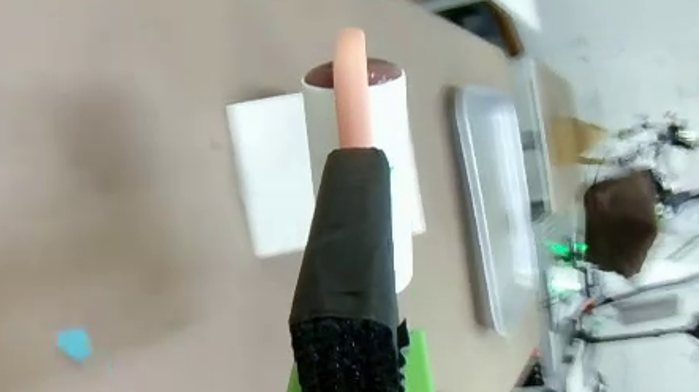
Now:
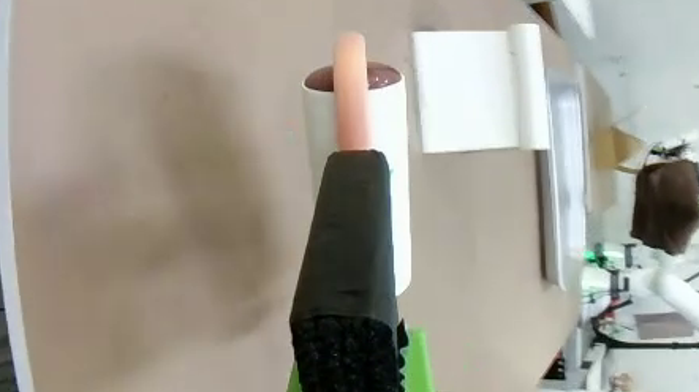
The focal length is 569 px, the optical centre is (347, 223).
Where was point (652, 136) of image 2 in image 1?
[615, 121]
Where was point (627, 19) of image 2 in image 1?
[579, 1]
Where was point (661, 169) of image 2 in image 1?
[612, 187]
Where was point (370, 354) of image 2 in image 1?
on the gripper
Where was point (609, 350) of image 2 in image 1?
[589, 345]
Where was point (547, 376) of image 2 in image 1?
[524, 384]
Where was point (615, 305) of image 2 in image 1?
[589, 305]
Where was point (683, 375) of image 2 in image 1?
[670, 361]
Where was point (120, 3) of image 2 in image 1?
out of view
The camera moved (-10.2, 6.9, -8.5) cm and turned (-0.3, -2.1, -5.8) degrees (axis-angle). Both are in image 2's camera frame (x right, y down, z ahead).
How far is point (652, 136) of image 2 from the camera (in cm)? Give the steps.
Match in image 1: (615, 121)
Lens distortion: too large to triangulate
Depth ~ 355.3 cm
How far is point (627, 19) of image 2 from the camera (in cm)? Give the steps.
Match in image 1: (579, 1)
Lens distortion: too large to triangulate
Depth ~ 354.7 cm
